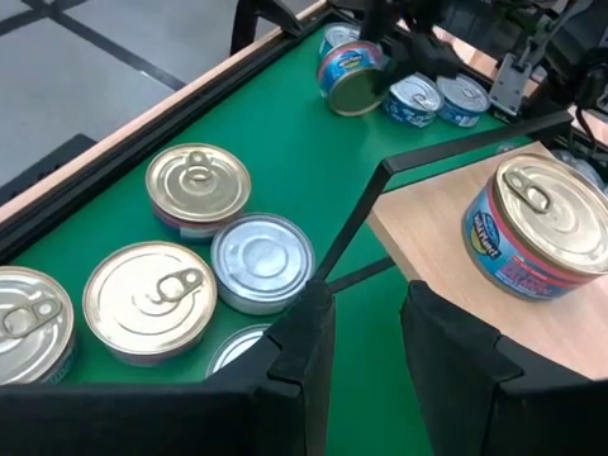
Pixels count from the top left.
Q: Roughly how much farther back than point (526, 80) is point (6, 147)? (in cm) Digits only.
A: 68.1
Q: between point (12, 89) and point (260, 77) which is further from camera
A: point (12, 89)
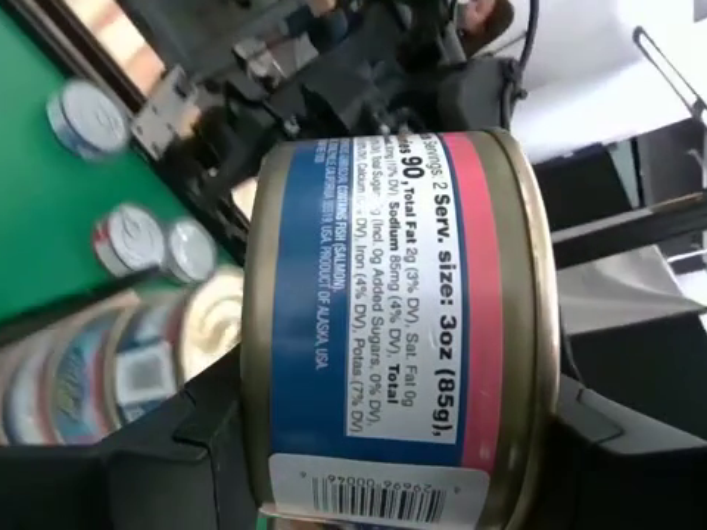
Q: Roughly how much farther back than point (529, 187) is point (503, 78)? (in cm) Digits only.
A: 28.2
Q: between point (616, 274) and point (510, 237) which is further from camera
A: point (616, 274)
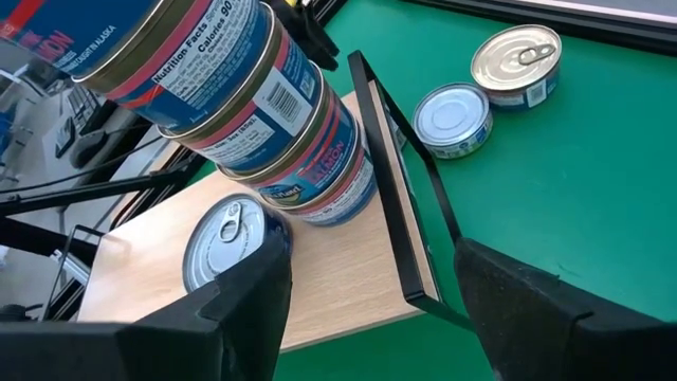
Q: Roughly how much farther back than point (25, 37) is point (652, 142)? (in cm) Digits only.
A: 18.5
Q: between point (344, 116) and point (341, 87) which is further from camera
A: point (341, 87)
